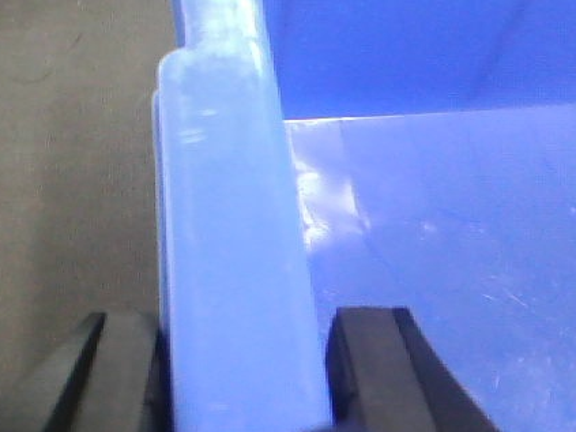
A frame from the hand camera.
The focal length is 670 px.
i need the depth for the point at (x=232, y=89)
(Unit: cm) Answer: I'd say 11.3 centimeters.
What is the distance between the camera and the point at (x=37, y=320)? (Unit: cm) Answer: Its depth is about 51.8 centimeters.
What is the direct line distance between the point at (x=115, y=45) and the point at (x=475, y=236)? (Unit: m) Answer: About 0.541 meters.
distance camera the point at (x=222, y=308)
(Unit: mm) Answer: It's about 95 millimeters away.
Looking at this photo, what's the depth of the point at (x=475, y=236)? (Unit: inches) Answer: Estimated at 12.3 inches.
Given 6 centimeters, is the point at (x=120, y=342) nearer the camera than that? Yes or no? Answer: no
